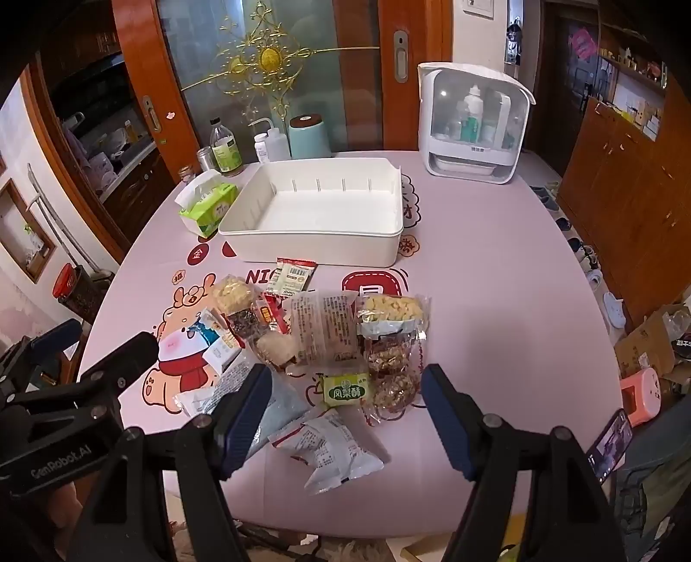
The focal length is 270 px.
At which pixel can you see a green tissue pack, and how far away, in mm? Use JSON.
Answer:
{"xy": [207, 208], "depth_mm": 503}

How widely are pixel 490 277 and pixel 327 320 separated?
0.985ft

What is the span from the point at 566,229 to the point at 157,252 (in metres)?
2.395

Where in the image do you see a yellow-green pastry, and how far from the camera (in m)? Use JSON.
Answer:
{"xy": [346, 389], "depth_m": 0.321}

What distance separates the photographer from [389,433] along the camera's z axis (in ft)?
0.989

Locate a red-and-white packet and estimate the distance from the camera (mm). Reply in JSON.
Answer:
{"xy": [294, 277], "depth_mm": 435}

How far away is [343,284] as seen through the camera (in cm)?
43.6

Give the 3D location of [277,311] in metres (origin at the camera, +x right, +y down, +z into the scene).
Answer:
(-0.106, 0.021, 0.399)

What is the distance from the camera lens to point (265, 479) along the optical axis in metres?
0.274

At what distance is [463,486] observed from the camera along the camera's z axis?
0.815 feet

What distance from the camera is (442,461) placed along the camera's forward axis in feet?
0.893

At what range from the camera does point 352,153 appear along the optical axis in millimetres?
704

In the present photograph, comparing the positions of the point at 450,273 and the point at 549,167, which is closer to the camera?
the point at 450,273

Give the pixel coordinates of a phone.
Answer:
[611,443]

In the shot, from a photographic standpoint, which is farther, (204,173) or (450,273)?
(204,173)

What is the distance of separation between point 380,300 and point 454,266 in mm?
165

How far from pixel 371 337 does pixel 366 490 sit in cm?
20.0

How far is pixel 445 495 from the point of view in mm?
245

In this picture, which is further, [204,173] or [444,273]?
[204,173]

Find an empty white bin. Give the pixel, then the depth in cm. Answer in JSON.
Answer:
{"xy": [315, 249], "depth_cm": 42.2}

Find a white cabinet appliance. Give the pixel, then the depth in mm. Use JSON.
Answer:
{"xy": [473, 126], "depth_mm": 477}

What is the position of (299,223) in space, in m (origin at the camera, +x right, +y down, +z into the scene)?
(-0.099, -0.156, 0.533)

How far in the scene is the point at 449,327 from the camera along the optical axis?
1.238 feet
